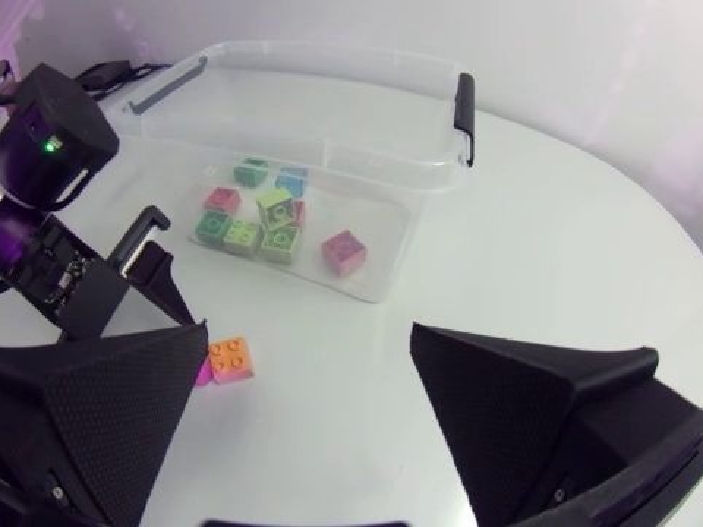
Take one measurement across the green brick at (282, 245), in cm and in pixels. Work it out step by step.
Real span: about 3.8 cm
Edge pixels: (261, 245), (299, 245)
Apparent span = 299 - 261 = 38 px
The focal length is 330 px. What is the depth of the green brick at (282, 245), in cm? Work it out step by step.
Depth = focal length * real span / apparent span = 330 * 3.8 / 38 = 33.0 cm
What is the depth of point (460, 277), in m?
0.317
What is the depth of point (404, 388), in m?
0.251
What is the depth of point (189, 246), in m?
0.364
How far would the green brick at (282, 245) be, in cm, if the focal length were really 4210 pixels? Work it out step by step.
Depth = focal length * real span / apparent span = 4210 * 3.8 / 38 = 421.0 cm
